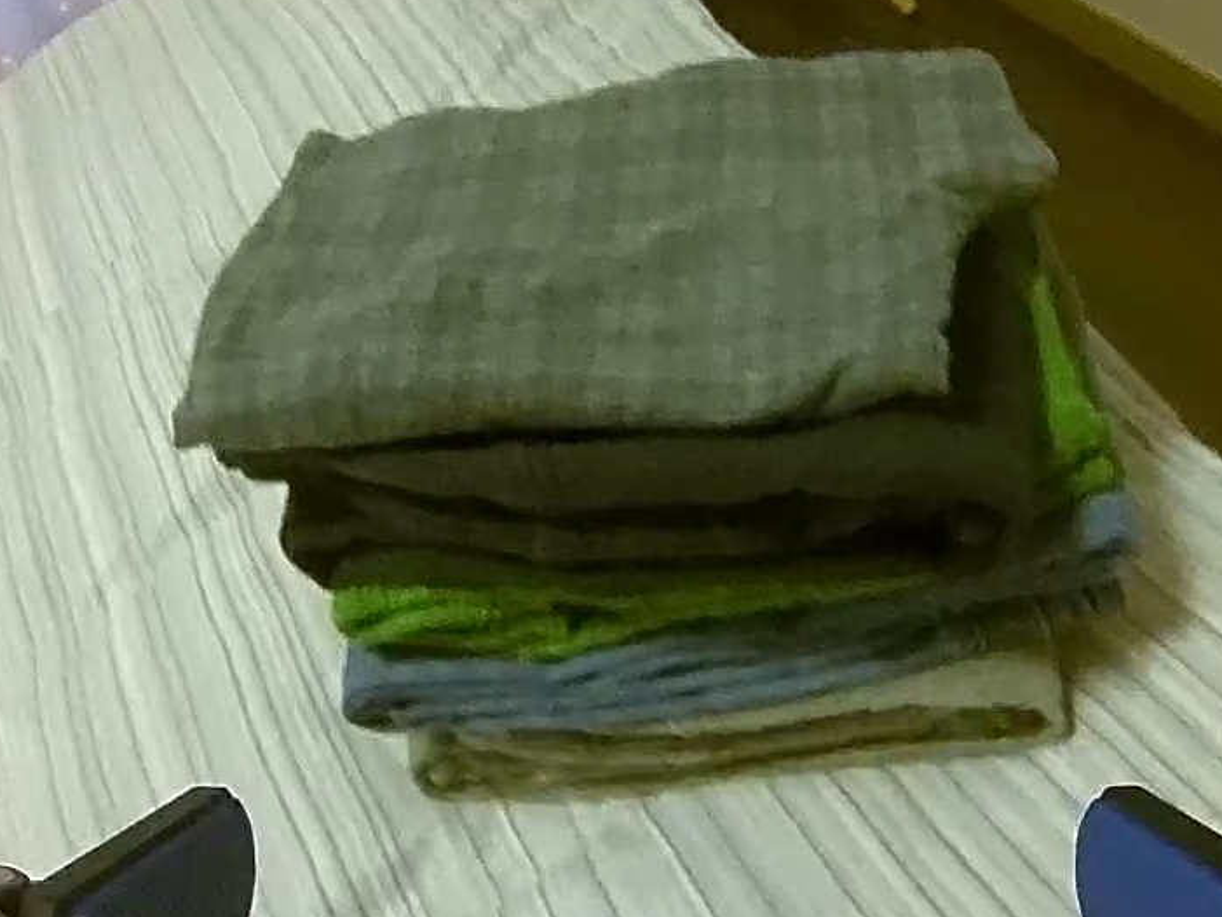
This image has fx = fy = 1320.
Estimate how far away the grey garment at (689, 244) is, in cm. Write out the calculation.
Physical span ≈ 26.8 cm
Edge pixels: (223, 271), (975, 229)
Apparent span = √((975 - 223)² + (271 - 229)²) = 753 px
Distance from the camera = focal length · physical span / apparent span = 1320 · 26.8 / 753 = 47.0 cm
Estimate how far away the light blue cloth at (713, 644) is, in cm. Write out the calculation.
Physical span ≈ 30.3 cm
Edge pixels: (350, 719), (1123, 561)
Apparent span = √((1123 - 350)² + (719 - 561)²) = 789 px
Distance from the camera = focal length · physical span / apparent span = 1320 · 30.3 / 789 = 50.7 cm
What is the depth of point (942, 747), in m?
0.509
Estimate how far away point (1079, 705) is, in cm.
50.5
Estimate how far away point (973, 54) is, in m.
0.509
